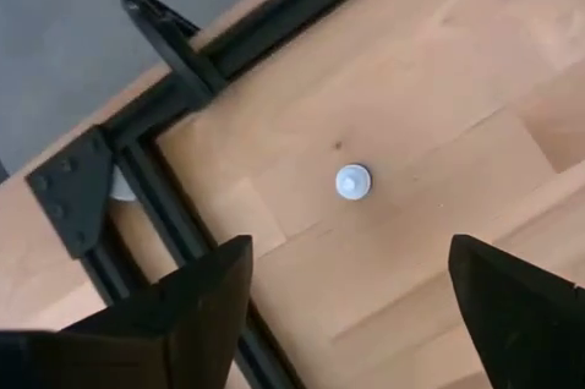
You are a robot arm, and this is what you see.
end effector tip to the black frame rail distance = 0.16 m
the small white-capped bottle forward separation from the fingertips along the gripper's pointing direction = 0.11 m
